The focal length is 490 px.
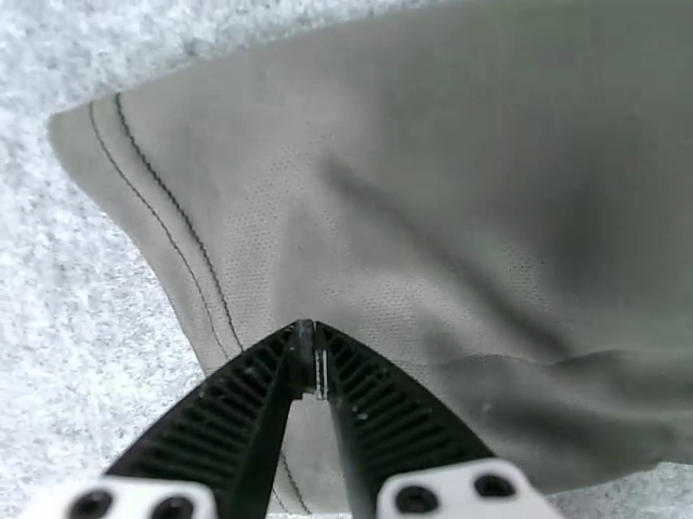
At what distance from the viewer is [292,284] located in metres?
0.150

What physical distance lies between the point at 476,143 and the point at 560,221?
0.034 m

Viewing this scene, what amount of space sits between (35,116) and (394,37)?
0.321ft

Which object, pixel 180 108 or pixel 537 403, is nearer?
pixel 180 108

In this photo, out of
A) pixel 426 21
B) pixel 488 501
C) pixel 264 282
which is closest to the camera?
pixel 488 501

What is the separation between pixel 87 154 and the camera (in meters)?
0.135

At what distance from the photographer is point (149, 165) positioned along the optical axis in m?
0.134

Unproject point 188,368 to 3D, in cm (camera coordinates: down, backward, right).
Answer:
(4.0, -17.3, -5.1)

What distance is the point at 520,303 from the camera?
15.1cm

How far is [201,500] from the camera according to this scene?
0.072 m

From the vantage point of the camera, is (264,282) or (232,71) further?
(264,282)

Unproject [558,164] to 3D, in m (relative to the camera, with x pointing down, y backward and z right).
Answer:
(-0.024, -0.133, 0.060)

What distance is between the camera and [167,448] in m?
0.086

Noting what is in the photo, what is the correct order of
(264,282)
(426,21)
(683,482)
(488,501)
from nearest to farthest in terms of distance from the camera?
(488,501) → (426,21) → (264,282) → (683,482)

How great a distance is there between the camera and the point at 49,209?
14.7 cm

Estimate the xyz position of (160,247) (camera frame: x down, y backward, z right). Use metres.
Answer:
(-0.002, -0.146, -0.052)

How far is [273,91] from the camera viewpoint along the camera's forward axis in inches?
4.96

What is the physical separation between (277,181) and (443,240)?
0.051 m

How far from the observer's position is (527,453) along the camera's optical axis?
174mm

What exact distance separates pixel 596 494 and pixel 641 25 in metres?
0.180

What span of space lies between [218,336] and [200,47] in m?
0.087

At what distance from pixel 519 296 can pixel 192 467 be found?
10.7 centimetres

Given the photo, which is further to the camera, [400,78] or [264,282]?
[264,282]
